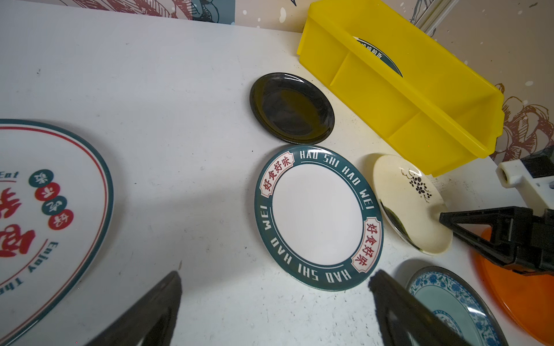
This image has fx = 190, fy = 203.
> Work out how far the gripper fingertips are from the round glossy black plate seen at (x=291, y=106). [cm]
29.5
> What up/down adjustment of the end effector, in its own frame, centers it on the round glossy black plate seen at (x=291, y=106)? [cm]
up by 2.6
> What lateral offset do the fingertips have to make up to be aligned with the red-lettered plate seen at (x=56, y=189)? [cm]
left by 21.6
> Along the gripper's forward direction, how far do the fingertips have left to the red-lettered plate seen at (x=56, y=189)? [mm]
105
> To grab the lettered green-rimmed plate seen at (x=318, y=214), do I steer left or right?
right
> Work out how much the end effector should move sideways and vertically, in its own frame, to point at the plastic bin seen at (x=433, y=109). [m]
right by 0.240, up by 0.031
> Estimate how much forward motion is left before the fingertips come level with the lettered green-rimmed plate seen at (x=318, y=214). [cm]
15.1
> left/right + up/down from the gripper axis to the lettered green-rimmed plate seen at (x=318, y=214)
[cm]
right by 6.1, down by 8.4
